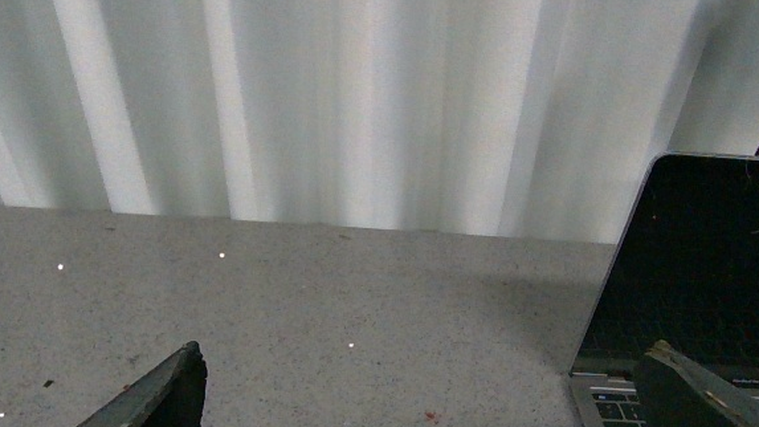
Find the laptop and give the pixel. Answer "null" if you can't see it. (706, 256)
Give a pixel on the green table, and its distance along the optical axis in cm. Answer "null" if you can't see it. null
